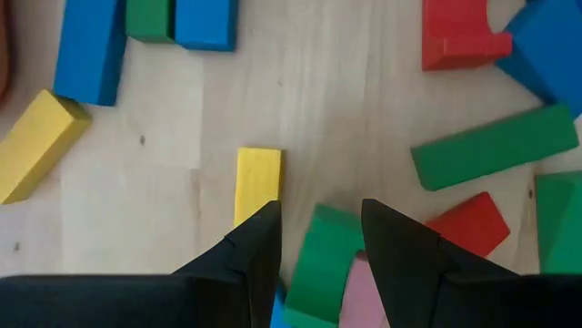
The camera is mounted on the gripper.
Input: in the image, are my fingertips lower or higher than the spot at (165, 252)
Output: Higher
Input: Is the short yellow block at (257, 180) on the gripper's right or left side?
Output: Left
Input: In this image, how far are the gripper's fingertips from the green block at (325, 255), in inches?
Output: 2.2 inches
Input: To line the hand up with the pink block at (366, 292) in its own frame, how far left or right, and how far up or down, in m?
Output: Right by 0.033 meters; down by 0.076 meters
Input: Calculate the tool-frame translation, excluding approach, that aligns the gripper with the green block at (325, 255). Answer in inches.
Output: Right by 0.3 inches; down by 1.7 inches
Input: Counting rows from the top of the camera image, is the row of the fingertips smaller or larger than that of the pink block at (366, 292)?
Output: Smaller
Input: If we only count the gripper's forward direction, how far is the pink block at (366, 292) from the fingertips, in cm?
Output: 4.4 centimeters
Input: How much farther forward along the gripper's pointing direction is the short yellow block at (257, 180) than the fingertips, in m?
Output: 0.052 meters
